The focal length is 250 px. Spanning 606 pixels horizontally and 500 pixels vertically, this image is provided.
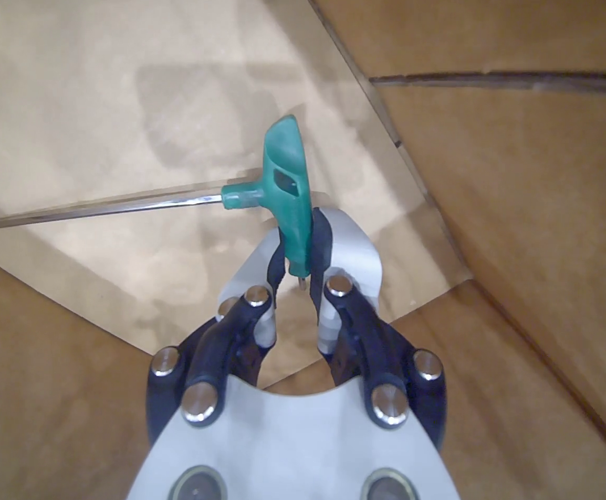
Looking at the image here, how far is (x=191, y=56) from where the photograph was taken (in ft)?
0.282

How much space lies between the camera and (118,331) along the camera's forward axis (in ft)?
0.560

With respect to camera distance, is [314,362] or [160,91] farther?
[314,362]

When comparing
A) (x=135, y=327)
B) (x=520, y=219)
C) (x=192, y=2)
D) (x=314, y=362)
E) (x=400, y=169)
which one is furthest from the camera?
(x=314, y=362)

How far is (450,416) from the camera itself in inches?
5.25

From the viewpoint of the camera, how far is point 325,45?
87mm

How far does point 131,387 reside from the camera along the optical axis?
0.555 feet

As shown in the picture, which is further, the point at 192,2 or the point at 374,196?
the point at 374,196

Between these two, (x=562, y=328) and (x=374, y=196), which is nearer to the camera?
(x=562, y=328)

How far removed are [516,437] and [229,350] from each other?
0.138 meters

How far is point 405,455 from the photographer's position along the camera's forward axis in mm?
52

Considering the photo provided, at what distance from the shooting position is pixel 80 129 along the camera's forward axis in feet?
0.319

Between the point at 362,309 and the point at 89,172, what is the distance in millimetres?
132

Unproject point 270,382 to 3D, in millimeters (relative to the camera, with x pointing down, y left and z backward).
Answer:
(112, 28, -219)

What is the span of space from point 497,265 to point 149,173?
15.5cm

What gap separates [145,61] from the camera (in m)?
0.085

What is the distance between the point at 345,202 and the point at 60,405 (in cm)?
19.2

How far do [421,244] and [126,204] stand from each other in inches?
6.35

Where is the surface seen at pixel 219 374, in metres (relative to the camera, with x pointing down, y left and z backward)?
(0.032, 0.021, -0.065)

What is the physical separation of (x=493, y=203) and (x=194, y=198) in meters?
0.118

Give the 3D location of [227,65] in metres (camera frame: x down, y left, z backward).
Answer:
(-0.071, 0.030, -0.089)

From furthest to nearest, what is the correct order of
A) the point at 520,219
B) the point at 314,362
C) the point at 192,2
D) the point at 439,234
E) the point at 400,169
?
the point at 314,362 → the point at 439,234 → the point at 400,169 → the point at 192,2 → the point at 520,219

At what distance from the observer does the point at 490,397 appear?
0.413 ft
